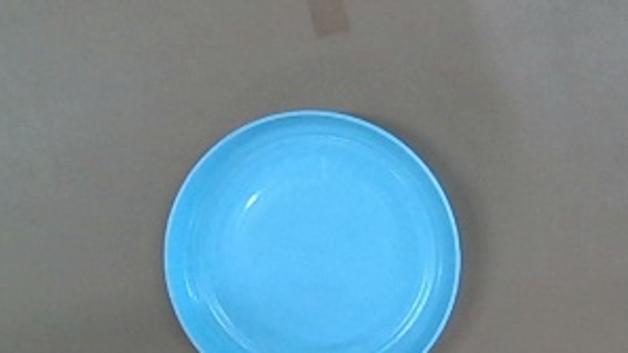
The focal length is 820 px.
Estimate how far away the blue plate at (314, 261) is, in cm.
55.1
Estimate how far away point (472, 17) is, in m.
0.556
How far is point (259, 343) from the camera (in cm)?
56.8
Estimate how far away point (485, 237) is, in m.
0.567
